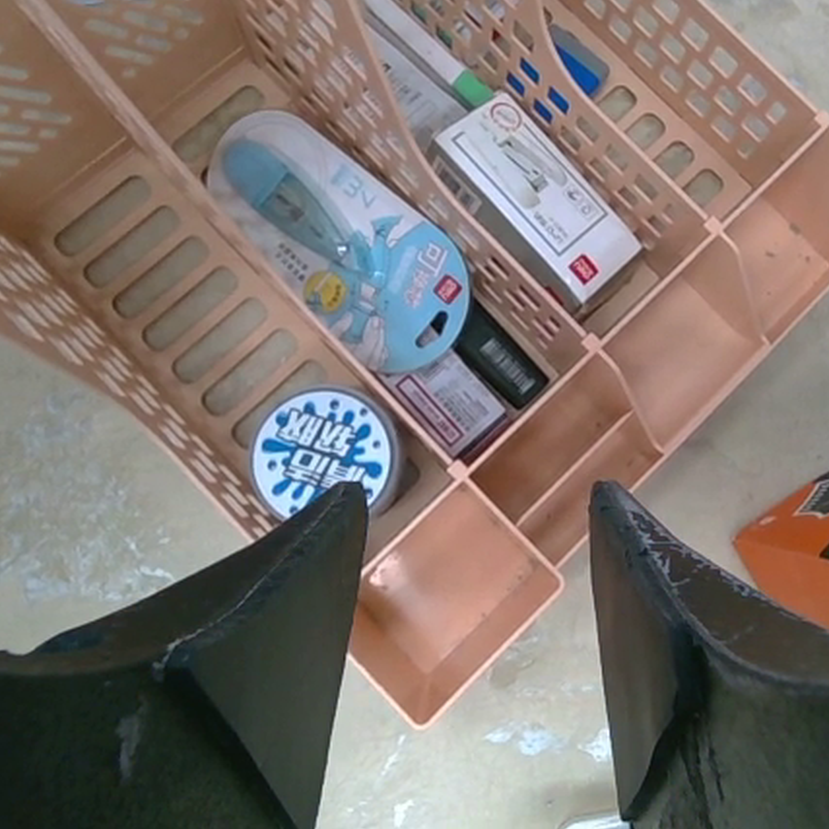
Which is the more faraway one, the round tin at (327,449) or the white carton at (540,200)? The white carton
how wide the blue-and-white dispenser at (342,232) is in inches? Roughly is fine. 3 inches
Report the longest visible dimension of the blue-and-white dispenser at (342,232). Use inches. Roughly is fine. 7 inches
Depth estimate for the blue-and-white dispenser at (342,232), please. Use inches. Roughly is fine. 15 inches
